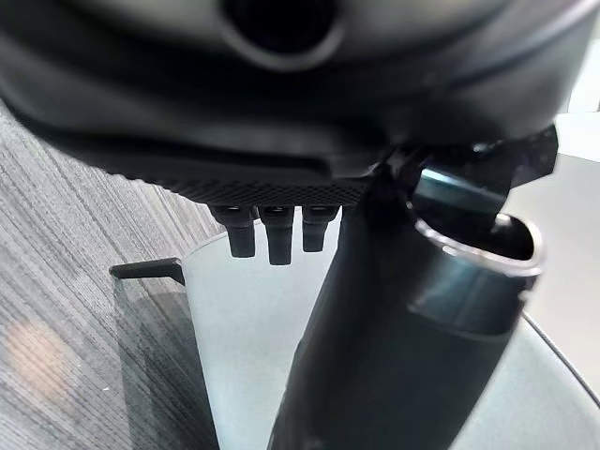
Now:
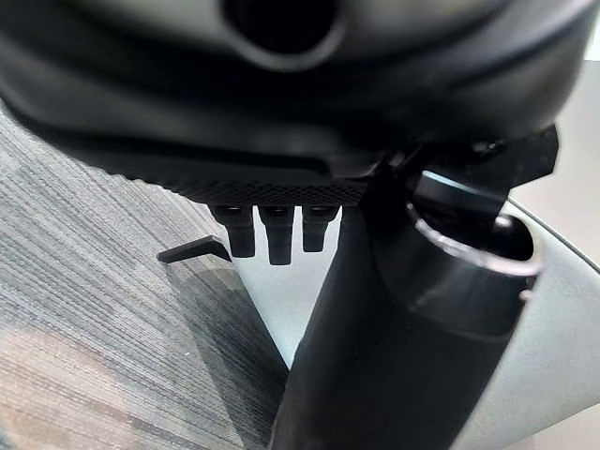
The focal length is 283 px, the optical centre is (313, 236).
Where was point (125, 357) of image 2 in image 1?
[22, 383]
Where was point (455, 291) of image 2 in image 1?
moved
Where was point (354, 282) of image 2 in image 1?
on the gripper
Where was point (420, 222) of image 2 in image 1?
on the gripper
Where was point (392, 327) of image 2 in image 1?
on the gripper
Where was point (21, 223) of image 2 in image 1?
out of view
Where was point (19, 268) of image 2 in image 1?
out of view
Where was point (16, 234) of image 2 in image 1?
out of view
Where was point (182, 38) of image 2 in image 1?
on the gripper
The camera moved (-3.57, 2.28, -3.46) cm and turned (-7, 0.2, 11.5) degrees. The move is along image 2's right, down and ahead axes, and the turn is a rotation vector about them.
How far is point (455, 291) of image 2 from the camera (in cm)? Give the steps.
Same point in image 1: it moved, so can't triangulate
Estimated depth ~ 5.0 cm
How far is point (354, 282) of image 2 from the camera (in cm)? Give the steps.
Same point in image 1: it moves with the camera, so can't triangulate
Estimated depth ~ 6.1 cm
